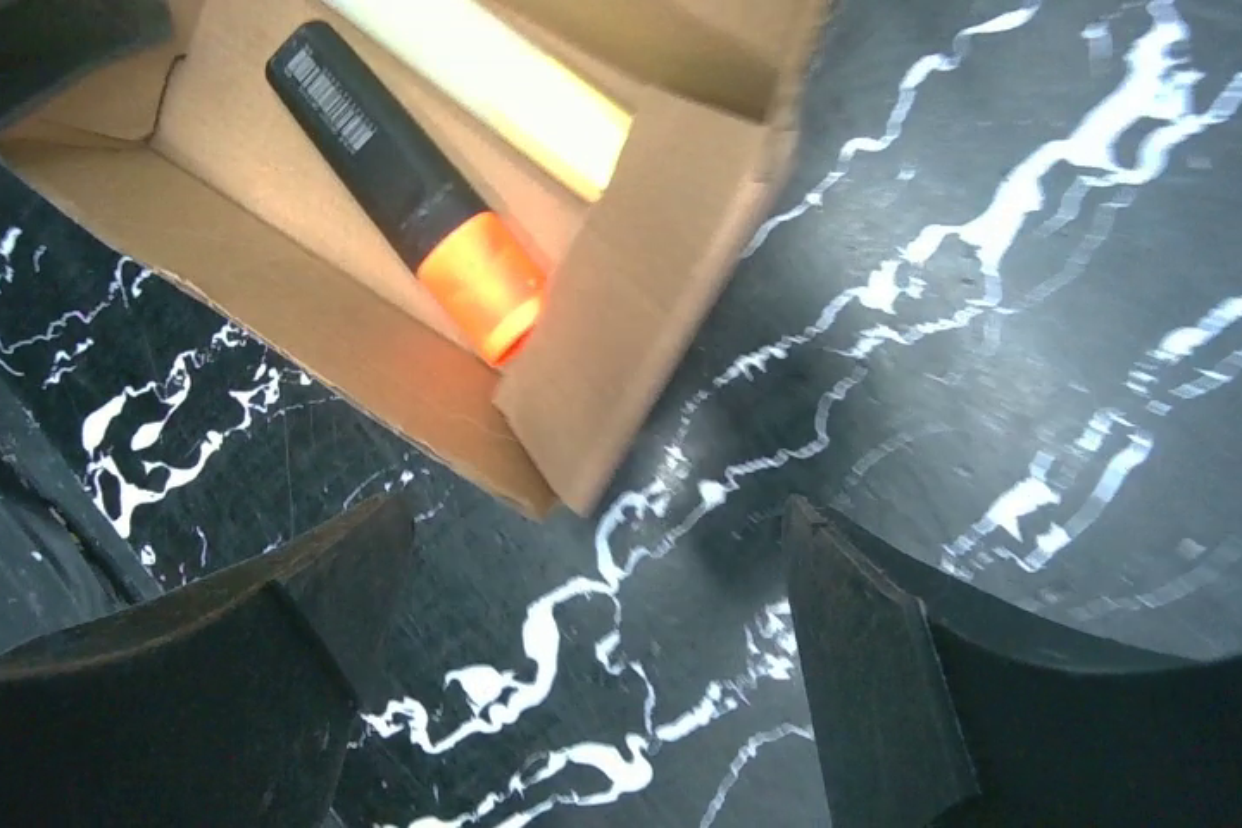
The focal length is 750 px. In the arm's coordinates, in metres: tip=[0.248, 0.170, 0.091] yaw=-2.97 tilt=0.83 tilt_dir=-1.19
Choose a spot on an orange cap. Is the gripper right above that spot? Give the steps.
Orange cap: pixel (480, 275)
Where the gripper would land: (649, 468)
Error right in the image ≈ -0.043 m
Error up in the image ≈ 0.053 m
Image right, in the arm's axes = (cos(yaw), sin(yaw)) = (cos(-2.97), sin(-2.97)) = (-0.985, -0.171)
Image up, in the arm's axes = (-sin(yaw), cos(yaw)) = (0.171, -0.985)
Move = error right × image right + error up × image up = -0.043 × (-0.985, -0.171) + 0.053 × (0.171, -0.985) = (0.051, -0.045) m
Target = tip + move = (0.248, 0.170) + (0.051, -0.045) = (0.299, 0.125) m
Length of the move = √(0.051² + (-0.045)²) = 0.068 m
Lined up (within 0.02 m)? 0.068 ≥ 0.02, so no
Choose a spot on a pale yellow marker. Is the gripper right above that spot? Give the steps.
Pale yellow marker: pixel (449, 38)
Where the gripper would land: (649, 468)
Error right in the image ≈ -0.048 m
Error up in the image ≈ 0.114 m
Image right, in the arm's axes = (cos(yaw), sin(yaw)) = (cos(-2.97), sin(-2.97)) = (-0.985, -0.171)
Image up, in the arm's axes = (-sin(yaw), cos(yaw)) = (0.171, -0.985)
Move = error right × image right + error up × image up = -0.048 × (-0.985, -0.171) + 0.114 × (0.171, -0.985) = (0.067, -0.104) m
Target = tip + move = (0.248, 0.170) + (0.067, -0.104) = (0.315, 0.066) m
Length of the move = √(0.067² + (-0.104)²) = 0.124 m
Lined up (within 0.02 m)? 0.124 ≥ 0.02, so no
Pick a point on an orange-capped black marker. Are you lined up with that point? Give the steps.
Orange-capped black marker: pixel (449, 237)
Where the gripper would land: (649, 468)
Error right in the image ≈ -0.050 m
Error up in the image ≈ 0.063 m
Image right, in the arm's axes = (cos(yaw), sin(yaw)) = (cos(-2.97), sin(-2.97)) = (-0.985, -0.171)
Image up, in the arm's axes = (-sin(yaw), cos(yaw)) = (0.171, -0.985)
Move = error right × image right + error up × image up = -0.050 × (-0.985, -0.171) + 0.063 × (0.171, -0.985) = (0.060, -0.054) m
Target = tip + move = (0.248, 0.170) + (0.060, -0.054) = (0.308, 0.116) m
Length of the move = √(0.060² + (-0.054)²) = 0.081 m
Lined up (within 0.02 m)? 0.081 ≥ 0.02, so no
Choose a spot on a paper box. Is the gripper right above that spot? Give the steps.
Paper box: pixel (169, 154)
Where the gripper would land: (649, 468)
Error right in the image ≈ -0.145 m
Error up in the image ≈ 0.094 m
Image right, in the arm's axes = (cos(yaw), sin(yaw)) = (cos(-2.97), sin(-2.97)) = (-0.985, -0.171)
Image up, in the arm's axes = (-sin(yaw), cos(yaw)) = (0.171, -0.985)
Move = error right × image right + error up × image up = -0.145 × (-0.985, -0.171) + 0.094 × (0.171, -0.985) = (0.159, -0.068) m
Target = tip + move = (0.248, 0.170) + (0.159, -0.068) = (0.407, 0.102) m
Length of the move = √(0.159² + (-0.068)²) = 0.173 m
Lined up (within 0.02 m)? 0.173 ≥ 0.02, so no
